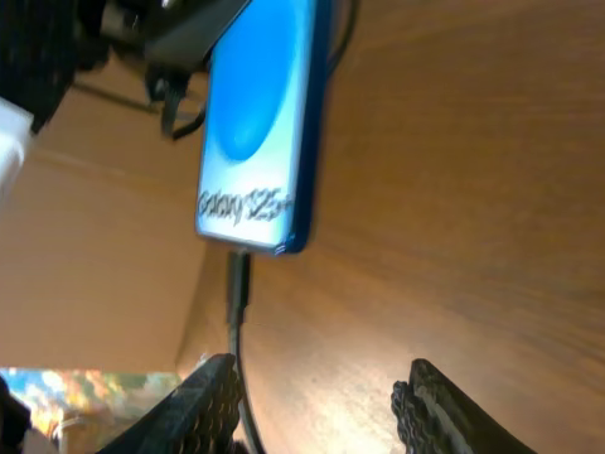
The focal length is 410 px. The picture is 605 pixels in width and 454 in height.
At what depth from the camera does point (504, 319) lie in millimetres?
310

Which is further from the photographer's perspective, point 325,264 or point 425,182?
point 325,264

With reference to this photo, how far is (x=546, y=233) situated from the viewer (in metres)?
0.297

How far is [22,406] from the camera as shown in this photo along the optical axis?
0.313 metres

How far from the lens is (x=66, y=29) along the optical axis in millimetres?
214

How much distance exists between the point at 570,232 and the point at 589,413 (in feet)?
0.392

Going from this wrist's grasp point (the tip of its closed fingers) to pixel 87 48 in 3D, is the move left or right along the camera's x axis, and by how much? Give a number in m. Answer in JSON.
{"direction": "left", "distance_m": 0.119}

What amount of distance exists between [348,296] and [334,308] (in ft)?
0.089

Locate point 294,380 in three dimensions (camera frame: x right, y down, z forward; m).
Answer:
(-0.010, 0.197, 0.528)

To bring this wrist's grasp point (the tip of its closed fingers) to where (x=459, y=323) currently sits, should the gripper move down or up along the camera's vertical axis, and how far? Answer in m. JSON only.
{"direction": "down", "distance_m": 0.048}

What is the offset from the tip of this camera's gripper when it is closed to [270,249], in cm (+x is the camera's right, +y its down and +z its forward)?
(-1.3, -2.8, 1.9)

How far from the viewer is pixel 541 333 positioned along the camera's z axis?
285 mm

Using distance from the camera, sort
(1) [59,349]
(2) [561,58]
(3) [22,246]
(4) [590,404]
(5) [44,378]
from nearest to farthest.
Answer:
1. (4) [590,404]
2. (2) [561,58]
3. (3) [22,246]
4. (1) [59,349]
5. (5) [44,378]

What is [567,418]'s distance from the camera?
25.9cm

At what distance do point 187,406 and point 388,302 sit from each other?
368 mm

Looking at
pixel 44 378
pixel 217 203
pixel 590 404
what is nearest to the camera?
pixel 217 203

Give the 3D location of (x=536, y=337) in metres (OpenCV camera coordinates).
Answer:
(0.170, 0.080, 0.288)

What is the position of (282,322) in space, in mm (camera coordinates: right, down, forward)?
(-27, 134, 581)

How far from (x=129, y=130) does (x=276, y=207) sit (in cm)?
77.1

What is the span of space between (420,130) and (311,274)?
0.756 ft

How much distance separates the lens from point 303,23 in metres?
0.108

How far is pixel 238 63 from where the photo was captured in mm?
142

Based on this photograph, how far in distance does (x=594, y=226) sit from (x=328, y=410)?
1.084 ft

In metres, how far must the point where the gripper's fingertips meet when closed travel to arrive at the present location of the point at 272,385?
0.510

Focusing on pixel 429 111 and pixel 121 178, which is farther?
pixel 121 178

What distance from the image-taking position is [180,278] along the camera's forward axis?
88.7 cm

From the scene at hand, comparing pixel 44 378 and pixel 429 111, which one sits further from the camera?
pixel 44 378
